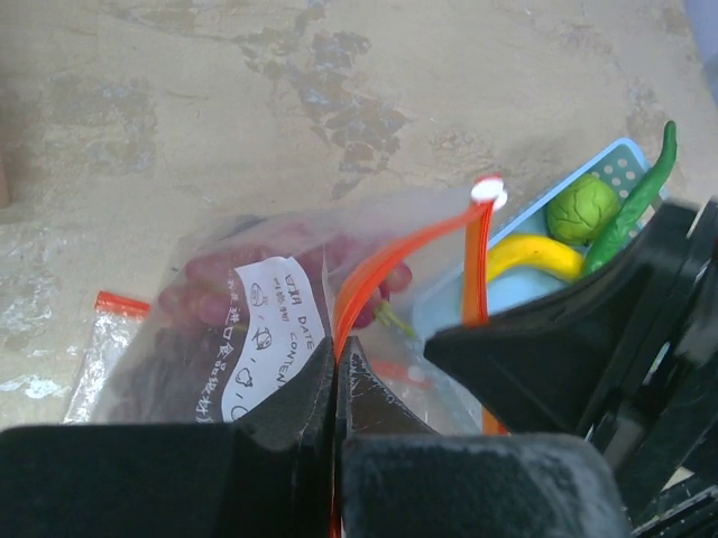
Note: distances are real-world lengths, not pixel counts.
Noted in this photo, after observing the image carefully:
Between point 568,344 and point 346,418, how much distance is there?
0.334 ft

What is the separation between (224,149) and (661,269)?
334mm

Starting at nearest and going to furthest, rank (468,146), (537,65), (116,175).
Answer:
(116,175) < (468,146) < (537,65)

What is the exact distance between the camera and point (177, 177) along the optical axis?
13.76 inches

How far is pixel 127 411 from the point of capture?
0.297m

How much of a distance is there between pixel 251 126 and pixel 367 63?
0.136m

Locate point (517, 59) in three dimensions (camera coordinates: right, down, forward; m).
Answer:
(0.173, -0.241, 0.490)

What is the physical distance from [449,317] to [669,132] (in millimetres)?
265

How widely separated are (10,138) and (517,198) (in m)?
0.444

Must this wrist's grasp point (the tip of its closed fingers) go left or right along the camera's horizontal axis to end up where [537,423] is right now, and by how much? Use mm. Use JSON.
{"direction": "right", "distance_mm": 76}

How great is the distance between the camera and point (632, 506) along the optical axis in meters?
0.135

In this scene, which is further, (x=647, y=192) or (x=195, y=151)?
(x=647, y=192)

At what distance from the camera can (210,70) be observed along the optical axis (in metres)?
0.372

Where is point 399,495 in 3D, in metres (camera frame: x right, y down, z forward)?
(0.002, 0.015, 0.030)

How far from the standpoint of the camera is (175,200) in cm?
34.6

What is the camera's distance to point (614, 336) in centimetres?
13.6

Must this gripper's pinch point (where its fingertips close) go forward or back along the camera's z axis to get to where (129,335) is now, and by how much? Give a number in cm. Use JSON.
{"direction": "forward", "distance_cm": 17.1}

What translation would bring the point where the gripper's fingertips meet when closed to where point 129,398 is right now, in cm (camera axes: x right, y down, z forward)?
(-15.5, 6.2, 15.2)

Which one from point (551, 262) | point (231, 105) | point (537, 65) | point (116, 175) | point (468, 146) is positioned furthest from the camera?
point (537, 65)

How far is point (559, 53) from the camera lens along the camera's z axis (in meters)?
0.513

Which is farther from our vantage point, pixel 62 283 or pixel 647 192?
pixel 647 192

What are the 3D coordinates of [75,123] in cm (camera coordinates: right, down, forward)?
(-22.2, -11.4, 33.1)

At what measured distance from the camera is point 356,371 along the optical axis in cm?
10.7

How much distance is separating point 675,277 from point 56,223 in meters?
0.371

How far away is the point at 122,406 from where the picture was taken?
0.989ft

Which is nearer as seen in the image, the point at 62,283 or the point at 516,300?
the point at 62,283

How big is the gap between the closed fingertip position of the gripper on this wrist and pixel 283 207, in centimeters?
24.8
